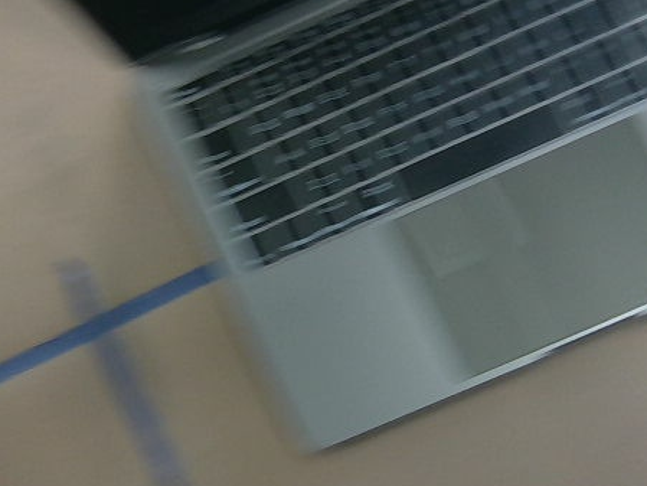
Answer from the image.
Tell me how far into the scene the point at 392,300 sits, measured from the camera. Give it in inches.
13.0
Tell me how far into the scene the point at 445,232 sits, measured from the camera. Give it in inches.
13.1
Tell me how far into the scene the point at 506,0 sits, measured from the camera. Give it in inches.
13.3
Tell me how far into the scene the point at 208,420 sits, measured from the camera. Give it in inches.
13.1
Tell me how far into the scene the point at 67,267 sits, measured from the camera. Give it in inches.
13.4
